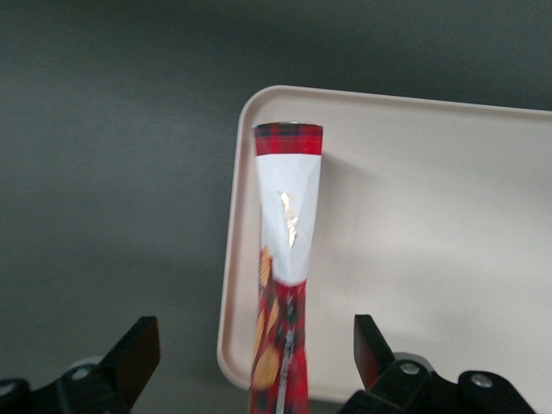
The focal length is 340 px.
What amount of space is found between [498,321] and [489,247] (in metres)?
0.066

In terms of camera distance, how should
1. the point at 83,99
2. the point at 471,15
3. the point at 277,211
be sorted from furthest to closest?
the point at 83,99 > the point at 471,15 > the point at 277,211

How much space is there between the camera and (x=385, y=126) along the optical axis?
11.33 inches

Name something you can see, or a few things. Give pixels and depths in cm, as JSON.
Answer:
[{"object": "red cookie box", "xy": [286, 260], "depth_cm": 18.6}]

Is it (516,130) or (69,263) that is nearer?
(516,130)

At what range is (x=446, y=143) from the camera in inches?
11.25

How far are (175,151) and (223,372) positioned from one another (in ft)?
0.682

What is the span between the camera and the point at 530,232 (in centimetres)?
28.6

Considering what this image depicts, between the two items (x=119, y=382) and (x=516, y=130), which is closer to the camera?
(x=119, y=382)

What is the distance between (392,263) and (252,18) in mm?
247

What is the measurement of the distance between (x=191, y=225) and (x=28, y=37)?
0.740ft

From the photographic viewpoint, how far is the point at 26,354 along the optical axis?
1.047 ft

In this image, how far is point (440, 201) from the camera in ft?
0.947

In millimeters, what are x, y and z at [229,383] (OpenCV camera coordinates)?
(-45, 160, 310)

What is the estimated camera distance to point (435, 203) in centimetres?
28.9

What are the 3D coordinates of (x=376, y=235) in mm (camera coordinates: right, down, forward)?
(86, 21, 293)

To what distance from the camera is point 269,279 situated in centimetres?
19.4

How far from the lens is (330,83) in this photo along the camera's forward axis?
0.952 feet
